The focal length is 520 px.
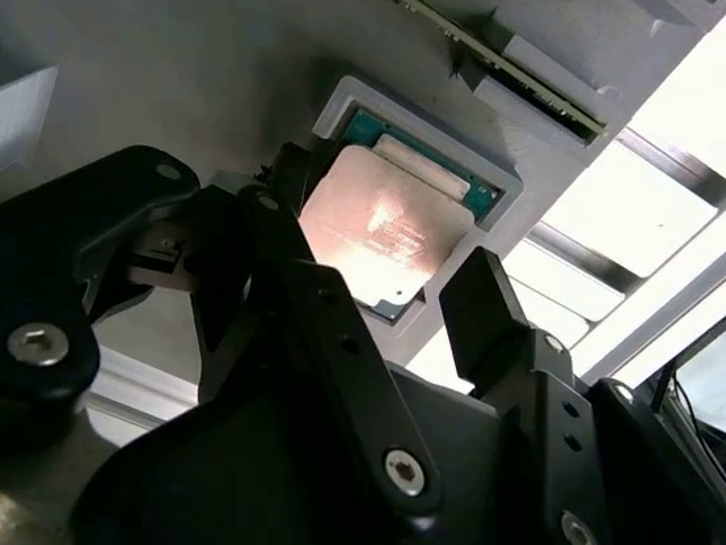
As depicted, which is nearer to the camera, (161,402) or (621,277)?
(621,277)

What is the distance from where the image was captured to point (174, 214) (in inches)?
3.88

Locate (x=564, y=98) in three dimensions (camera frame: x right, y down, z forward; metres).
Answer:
(0.046, -0.040, 0.118)

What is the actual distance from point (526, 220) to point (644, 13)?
62 mm

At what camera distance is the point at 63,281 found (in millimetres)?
70

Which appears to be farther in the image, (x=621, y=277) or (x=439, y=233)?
(x=621, y=277)

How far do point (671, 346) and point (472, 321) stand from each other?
108mm

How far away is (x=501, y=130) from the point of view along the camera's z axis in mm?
143

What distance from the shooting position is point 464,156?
13.6 centimetres

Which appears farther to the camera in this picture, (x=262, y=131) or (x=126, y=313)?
(x=126, y=313)

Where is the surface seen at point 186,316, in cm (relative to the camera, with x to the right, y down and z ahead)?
(-6.3, 1.6, 18.3)

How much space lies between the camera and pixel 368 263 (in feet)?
0.50

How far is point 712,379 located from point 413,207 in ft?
4.29

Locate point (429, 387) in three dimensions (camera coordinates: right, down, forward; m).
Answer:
(0.011, 0.019, 0.089)

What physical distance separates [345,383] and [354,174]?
0.08 m

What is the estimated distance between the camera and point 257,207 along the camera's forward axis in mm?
107

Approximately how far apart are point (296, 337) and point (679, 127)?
0.440ft

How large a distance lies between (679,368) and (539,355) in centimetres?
124.6

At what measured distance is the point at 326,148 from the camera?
0.14 meters

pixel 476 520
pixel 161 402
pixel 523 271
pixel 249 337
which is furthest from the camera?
pixel 161 402

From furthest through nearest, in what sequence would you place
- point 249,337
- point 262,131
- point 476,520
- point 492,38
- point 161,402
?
1. point 161,402
2. point 262,131
3. point 492,38
4. point 249,337
5. point 476,520

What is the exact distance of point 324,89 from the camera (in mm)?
138

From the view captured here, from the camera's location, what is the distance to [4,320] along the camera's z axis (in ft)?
0.20
